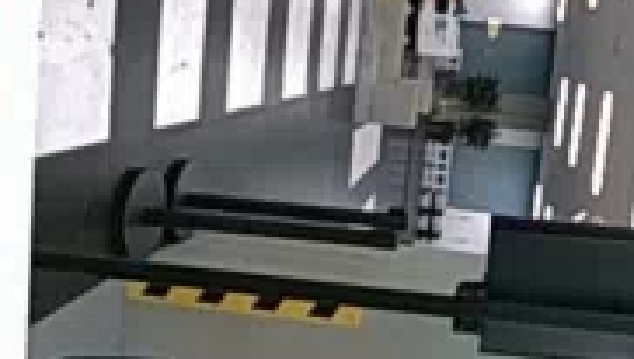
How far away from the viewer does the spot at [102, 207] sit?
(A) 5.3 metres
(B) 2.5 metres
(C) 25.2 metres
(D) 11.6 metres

B

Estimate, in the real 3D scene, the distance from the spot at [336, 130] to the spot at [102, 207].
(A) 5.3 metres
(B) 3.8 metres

B

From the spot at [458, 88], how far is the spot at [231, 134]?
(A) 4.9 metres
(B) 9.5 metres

B

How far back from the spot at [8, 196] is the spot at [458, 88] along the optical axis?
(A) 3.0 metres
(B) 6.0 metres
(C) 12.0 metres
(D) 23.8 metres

C

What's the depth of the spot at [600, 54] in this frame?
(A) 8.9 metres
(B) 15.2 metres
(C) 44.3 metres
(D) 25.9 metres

A

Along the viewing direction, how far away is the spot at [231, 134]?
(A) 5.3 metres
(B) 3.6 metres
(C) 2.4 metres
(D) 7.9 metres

B

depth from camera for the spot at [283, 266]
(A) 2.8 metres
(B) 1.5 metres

A

